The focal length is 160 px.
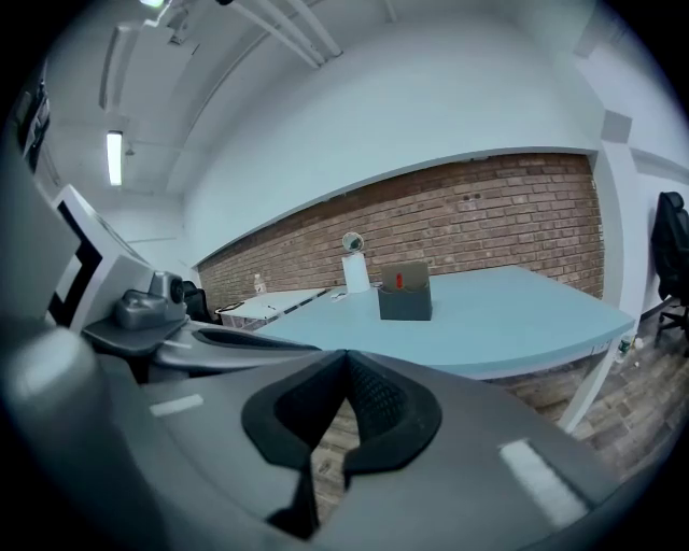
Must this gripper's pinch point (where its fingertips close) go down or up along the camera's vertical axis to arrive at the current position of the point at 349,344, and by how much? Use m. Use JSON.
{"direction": "down", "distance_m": 0.128}

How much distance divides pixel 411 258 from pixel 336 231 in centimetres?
55.2

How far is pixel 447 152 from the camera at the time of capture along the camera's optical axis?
0.648 m

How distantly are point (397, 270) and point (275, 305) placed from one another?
853 mm

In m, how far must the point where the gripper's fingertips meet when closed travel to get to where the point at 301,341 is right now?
0.395

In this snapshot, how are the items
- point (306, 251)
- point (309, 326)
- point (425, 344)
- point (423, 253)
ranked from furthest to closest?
point (306, 251), point (423, 253), point (309, 326), point (425, 344)

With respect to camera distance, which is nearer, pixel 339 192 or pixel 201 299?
pixel 339 192

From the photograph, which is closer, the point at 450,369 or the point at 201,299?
the point at 450,369

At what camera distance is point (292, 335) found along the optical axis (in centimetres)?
50.8

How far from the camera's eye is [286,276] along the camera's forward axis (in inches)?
56.86

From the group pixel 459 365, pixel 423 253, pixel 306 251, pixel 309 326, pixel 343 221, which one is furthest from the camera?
pixel 306 251

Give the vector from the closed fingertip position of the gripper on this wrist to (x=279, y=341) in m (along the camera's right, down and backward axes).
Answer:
(-0.046, 0.002, -0.012)

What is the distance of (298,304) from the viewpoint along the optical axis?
1.008 m

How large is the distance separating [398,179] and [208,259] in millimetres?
3033

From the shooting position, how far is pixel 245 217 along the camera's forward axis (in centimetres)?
140.1

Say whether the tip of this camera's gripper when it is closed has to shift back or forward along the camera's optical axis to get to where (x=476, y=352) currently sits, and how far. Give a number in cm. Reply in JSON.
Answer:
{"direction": "forward", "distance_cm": 13.2}

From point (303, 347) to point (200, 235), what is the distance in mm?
3045

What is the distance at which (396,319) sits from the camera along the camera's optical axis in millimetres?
465

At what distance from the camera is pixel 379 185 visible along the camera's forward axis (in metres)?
0.957

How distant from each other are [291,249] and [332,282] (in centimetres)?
48.0

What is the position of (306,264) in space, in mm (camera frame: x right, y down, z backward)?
(-328, -75, -1319)

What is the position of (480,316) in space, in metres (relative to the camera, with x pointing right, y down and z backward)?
(0.353, 0.115, -0.347)

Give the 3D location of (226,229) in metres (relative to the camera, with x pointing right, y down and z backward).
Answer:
(-1.388, -0.507, -1.613)

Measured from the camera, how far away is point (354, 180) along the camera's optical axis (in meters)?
0.895

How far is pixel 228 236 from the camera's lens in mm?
1607

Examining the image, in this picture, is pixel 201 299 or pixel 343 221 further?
pixel 201 299

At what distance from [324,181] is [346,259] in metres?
0.554
